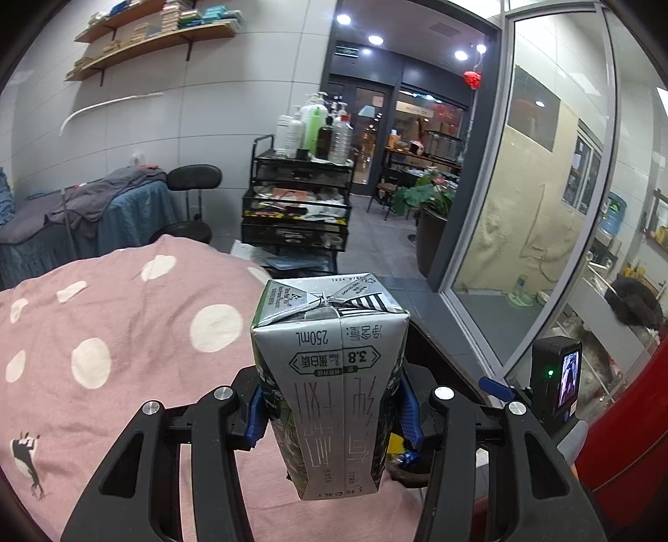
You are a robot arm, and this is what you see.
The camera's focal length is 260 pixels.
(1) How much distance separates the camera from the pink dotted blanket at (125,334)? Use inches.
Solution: 10 inches
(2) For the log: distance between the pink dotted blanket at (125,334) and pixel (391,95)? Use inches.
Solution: 185 inches
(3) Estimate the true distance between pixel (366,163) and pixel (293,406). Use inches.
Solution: 181 inches
